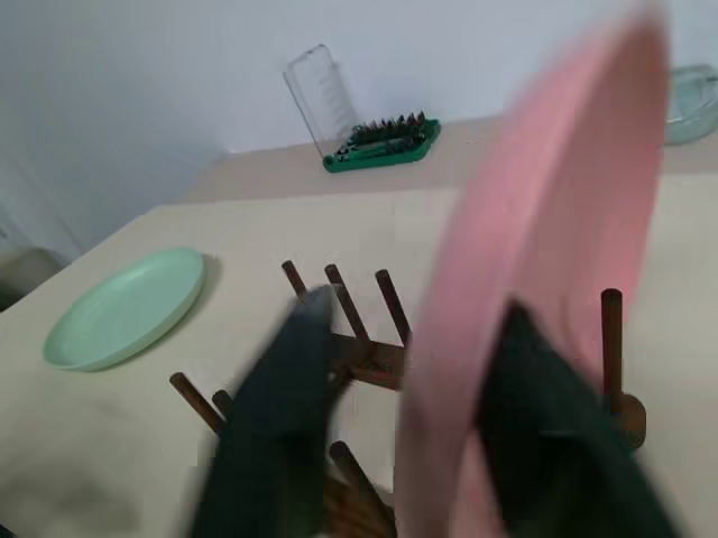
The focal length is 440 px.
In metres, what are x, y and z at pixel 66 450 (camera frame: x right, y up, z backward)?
(-0.242, -0.155, -0.373)

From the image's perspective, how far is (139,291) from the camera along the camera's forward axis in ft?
1.845

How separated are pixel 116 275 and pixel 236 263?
7.10 inches

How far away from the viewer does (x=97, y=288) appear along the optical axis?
0.568 m

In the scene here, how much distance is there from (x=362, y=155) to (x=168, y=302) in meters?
0.327

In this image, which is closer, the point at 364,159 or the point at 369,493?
the point at 369,493

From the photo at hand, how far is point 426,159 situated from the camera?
574 mm

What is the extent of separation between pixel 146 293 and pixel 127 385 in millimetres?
165

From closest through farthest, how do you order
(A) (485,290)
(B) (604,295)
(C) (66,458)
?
(A) (485,290), (B) (604,295), (C) (66,458)

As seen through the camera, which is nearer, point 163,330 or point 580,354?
point 580,354

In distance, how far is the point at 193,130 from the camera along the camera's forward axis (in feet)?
2.961

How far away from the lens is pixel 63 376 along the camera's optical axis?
47.1 cm

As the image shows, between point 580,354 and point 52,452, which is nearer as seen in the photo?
point 580,354

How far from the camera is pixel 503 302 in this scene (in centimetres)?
6.8

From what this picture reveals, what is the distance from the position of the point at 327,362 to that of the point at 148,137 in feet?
3.421

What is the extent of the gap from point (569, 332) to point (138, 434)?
1.090ft

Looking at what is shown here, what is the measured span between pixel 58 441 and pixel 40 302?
0.373 m

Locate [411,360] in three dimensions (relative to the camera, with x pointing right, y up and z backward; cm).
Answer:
(1.0, -1.6, -7.6)

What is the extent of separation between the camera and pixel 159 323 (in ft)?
1.473

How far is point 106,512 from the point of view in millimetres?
304

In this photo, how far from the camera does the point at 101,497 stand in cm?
31.6

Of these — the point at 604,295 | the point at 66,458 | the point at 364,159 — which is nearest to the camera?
the point at 604,295

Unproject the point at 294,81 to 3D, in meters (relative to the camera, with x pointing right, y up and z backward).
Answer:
(-0.089, 0.287, -0.680)
